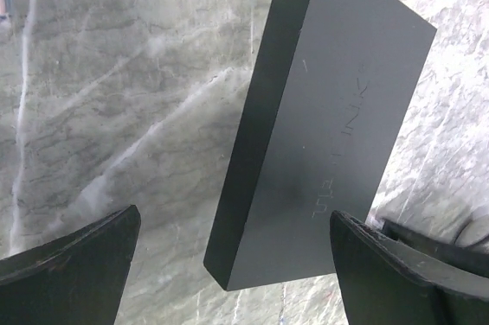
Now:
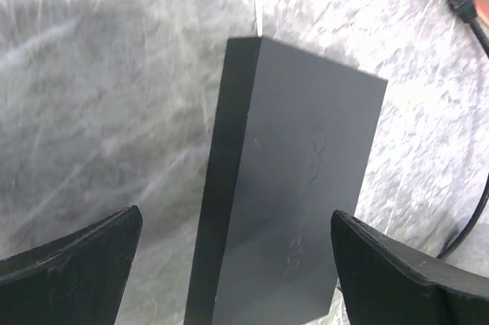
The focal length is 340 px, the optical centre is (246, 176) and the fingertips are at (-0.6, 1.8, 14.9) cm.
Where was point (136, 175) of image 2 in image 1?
[177, 84]
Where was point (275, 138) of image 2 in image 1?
[323, 64]
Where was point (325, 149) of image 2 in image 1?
[368, 89]
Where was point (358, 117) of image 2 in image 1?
[403, 63]
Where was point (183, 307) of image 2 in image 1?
[205, 238]
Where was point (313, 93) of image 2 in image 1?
[366, 24]
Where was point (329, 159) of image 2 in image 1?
[370, 101]
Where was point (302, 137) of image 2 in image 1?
[348, 71]
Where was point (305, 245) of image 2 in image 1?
[335, 190]
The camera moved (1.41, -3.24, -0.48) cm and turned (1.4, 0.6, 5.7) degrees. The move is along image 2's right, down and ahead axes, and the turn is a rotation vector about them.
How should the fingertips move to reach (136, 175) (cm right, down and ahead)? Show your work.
Same point in image 1: (177, 84)
Lens distortion: small
Without the rotation = (177, 84) rotated by (-1.4, -0.6, -5.7) degrees = (165, 100)
Shift in y = 100 − 175 = -75 px
Pixels from centre = 100 − 176 = -76 px
Depth = (focal length × move down − pixels from centre × move ahead) / shift = (340 × (-3.24) − (-76) × (-0.48)) / (-75) = (-1101.6 − 36.48) / (-75) = -1138.08 / (-75) = 15.2 cm
Right of the camera = (x − centre x) × depth / focal length = (136 − 246) × 15.2 / 340 = -4.9 cm
Down from the camera = (y − centre y) × depth / focal length = (175 − 176) × 15.2 / 340 = 0.0 cm
Offset = (right, down, depth) − fingertips = (-4.9, 0.0, 15.2) − (-0.6, 1.8, 14.9) = (-4.3, -1.8, 0.3) cm
Between the fingers? no
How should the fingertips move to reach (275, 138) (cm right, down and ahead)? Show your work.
Same point in image 1: (323, 64)
Lens distortion: small
Without the rotation = (323, 64) rotated by (-1.4, -0.6, -5.7) degrees = (308, 67)
Shift in y = 67 − 138 = -71 px
Pixels from centre = 67 − 176 = -109 px
Depth = (focal length × move down − pixels from centre × move ahead) / shift = (340 × (-3.24) − (-109) × (-0.48)) / (-71) = (-1101.6 − 52.32) / (-71) = -1153.92 / (-71) = 16.3 cm
Right of the camera = (x − centre x) × depth / focal length = (275 − 246) × 16.3 / 340 = 1.4 cm
Down from the camera = (y − centre y) × depth / focal length = (138 − 176) × 16.3 / 340 = -1.8 cm
Offset = (right, down, depth) − fingertips = (1.4, -1.8, 16.3) − (-0.6, 1.8, 14.9) = (2.0, -3.6, 1.4) cm
Between the fingers? no
